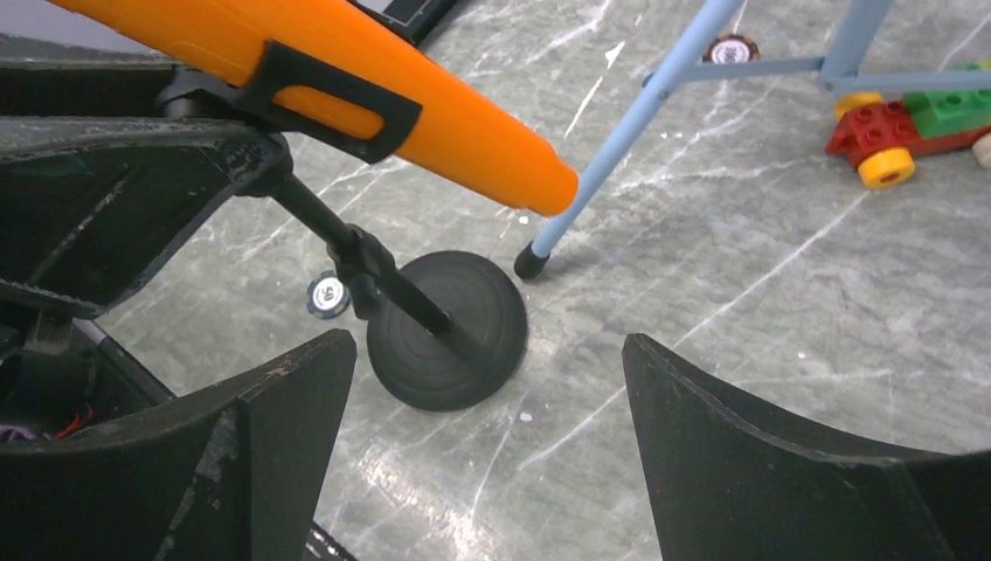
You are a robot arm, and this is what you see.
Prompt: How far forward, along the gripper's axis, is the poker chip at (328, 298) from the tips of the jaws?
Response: 16.1 centimetres.

